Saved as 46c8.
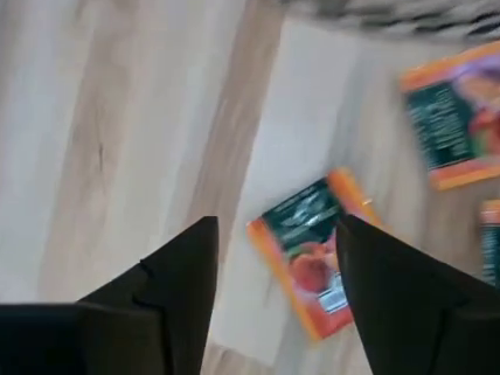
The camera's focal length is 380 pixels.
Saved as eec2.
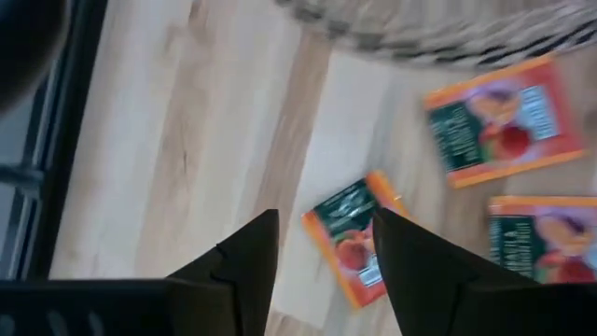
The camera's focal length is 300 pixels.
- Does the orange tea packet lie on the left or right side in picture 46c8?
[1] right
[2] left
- [1] right
